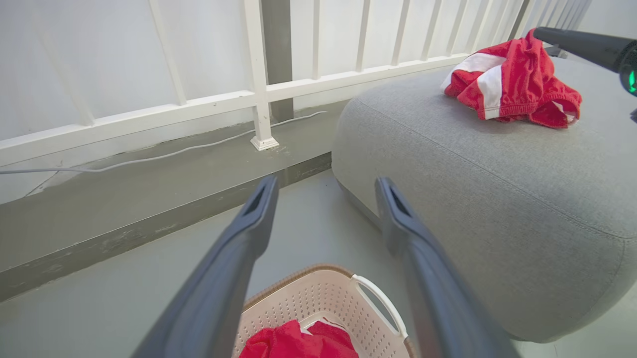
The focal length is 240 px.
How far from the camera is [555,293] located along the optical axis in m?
0.295

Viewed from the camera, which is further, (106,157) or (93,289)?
(106,157)

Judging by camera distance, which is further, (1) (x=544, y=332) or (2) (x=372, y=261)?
(2) (x=372, y=261)

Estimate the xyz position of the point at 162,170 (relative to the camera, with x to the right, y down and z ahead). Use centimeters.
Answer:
(-43.3, -0.5, 67.2)

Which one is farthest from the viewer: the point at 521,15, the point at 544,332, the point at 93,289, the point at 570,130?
the point at 521,15

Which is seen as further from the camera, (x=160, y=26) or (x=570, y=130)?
(x=160, y=26)

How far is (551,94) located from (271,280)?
0.598 m

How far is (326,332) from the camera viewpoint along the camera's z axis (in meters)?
0.428

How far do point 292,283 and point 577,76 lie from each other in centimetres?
87.1

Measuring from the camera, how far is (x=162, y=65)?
27.90 inches

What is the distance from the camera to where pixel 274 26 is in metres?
0.785

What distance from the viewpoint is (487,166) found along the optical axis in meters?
0.344

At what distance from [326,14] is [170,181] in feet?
2.611

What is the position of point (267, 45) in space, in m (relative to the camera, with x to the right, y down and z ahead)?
(-0.172, -0.433, 0.830)

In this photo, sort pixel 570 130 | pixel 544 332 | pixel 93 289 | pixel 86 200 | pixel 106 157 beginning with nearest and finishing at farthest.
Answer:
pixel 544 332 < pixel 570 130 < pixel 93 289 < pixel 86 200 < pixel 106 157

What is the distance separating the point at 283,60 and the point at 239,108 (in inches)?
12.42

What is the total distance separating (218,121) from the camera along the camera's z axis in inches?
34.18

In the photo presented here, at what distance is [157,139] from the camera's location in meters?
0.796

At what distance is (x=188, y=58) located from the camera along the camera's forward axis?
2.434 feet

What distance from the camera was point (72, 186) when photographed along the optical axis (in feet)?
1.985

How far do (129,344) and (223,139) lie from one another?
57.6cm

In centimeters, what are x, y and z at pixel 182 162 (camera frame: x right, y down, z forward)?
(-39.6, -2.8, 70.5)

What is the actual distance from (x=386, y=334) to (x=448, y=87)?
0.425 metres
